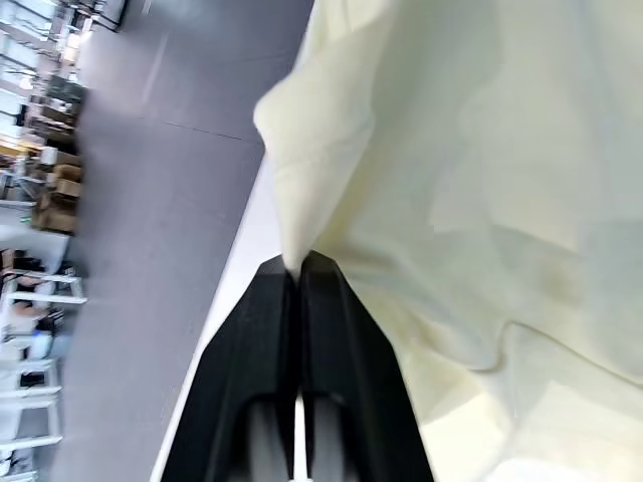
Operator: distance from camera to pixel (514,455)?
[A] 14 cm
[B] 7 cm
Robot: A
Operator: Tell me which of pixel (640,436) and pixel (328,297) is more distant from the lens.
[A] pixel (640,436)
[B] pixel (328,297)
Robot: A
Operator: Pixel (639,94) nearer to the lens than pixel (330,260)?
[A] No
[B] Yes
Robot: A
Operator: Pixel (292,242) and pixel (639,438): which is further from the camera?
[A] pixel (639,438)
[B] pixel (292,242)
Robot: A
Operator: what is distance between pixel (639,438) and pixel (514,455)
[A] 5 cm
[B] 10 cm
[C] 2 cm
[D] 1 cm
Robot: A
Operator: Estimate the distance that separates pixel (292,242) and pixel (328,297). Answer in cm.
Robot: 2 cm
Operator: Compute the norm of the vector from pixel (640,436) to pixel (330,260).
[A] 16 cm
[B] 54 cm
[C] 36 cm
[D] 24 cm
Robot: A
